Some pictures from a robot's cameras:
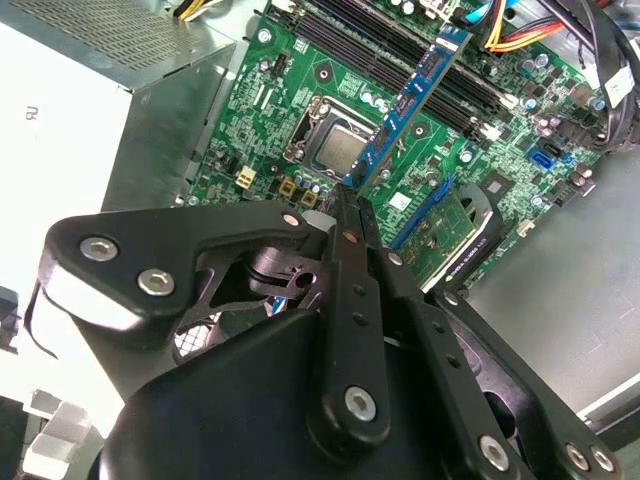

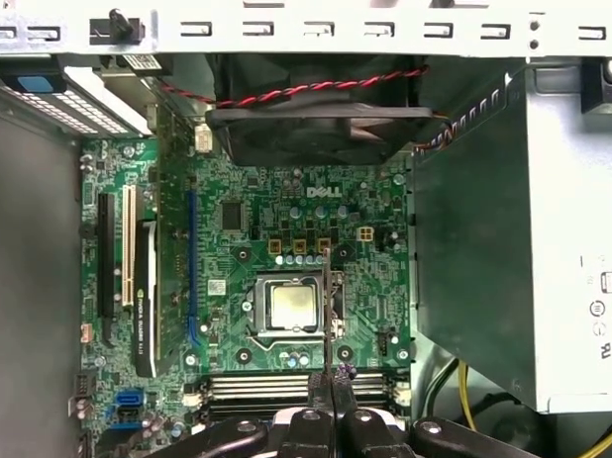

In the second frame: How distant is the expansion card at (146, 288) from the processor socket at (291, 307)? 10.7 cm
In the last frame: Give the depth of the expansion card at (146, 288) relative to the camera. 22.1 cm
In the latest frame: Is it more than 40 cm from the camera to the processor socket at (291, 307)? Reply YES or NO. NO
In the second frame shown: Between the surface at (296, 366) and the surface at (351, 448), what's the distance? 19.5 cm
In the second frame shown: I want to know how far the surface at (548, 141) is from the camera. 16.0 cm
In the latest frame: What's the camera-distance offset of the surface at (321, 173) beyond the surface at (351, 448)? 19.7 cm
